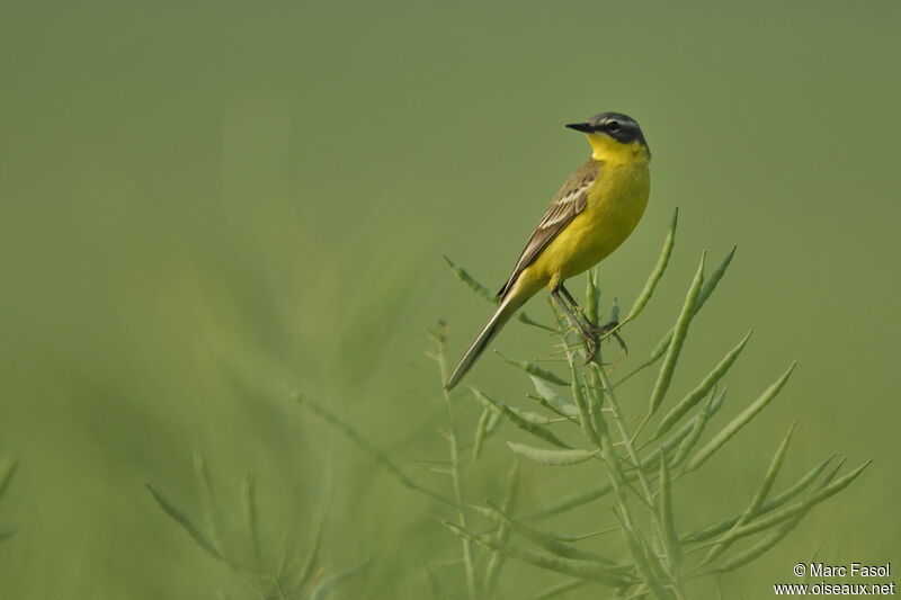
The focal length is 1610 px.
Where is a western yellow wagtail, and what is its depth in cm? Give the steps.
Position in the image: (578, 227)
Edges: (449, 387), (639, 128)
Span in the image = √((639 − 449)² + (387 − 128)²) = 321 px
Physical span ≈ 14.2 cm
Distance = focal length × physical span / span in the image = 1610 × 14.2 / 321 = 71.2 cm
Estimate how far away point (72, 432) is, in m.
0.405
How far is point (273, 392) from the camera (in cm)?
41.4
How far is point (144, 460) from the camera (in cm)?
40.1
